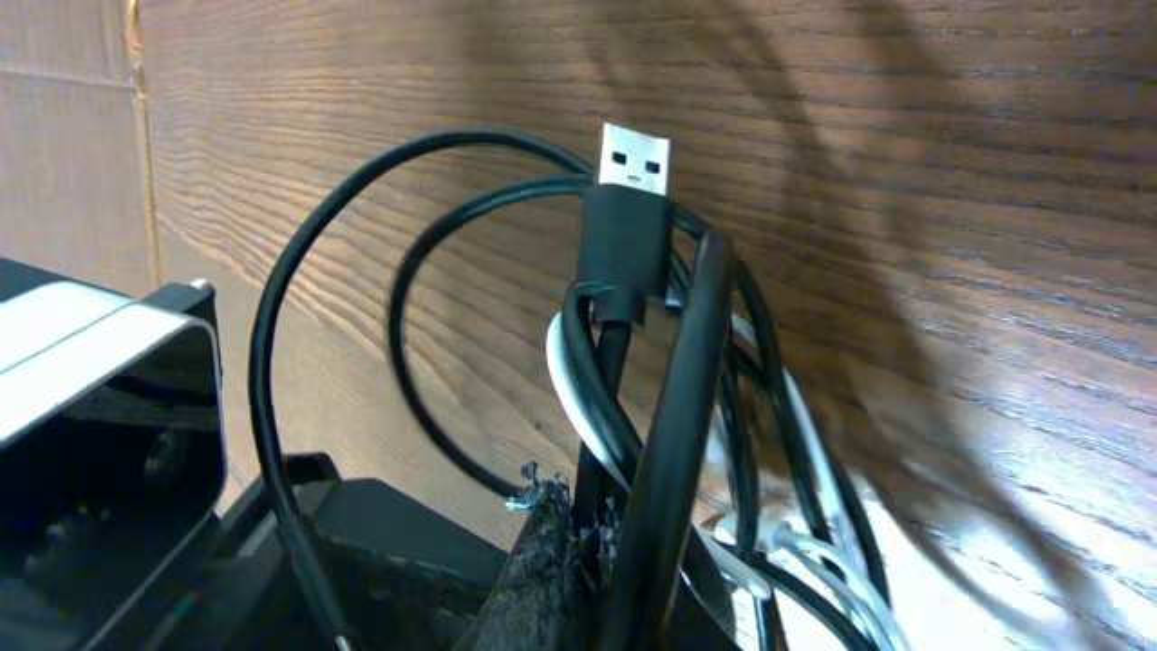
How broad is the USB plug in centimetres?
1.7 centimetres

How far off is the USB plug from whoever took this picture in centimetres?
12.0 centimetres

